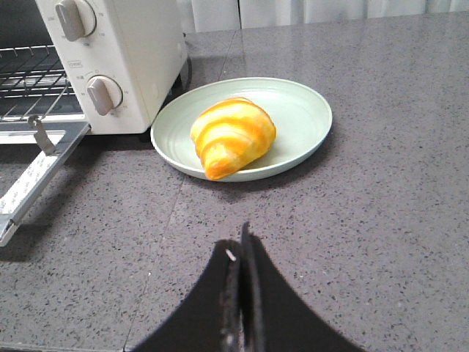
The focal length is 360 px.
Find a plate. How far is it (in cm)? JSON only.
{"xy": [298, 110], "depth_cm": 42.6}
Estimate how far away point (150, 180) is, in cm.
37.1
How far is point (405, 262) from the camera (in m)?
0.261
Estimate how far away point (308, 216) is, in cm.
30.6
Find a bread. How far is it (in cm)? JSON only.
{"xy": [233, 132], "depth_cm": 31.8}
